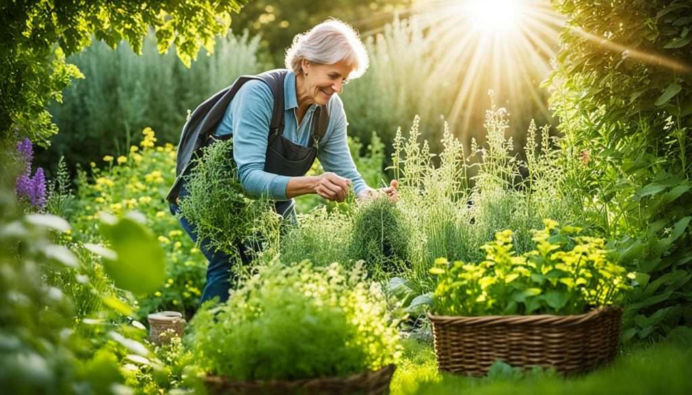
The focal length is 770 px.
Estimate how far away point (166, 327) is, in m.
4.406
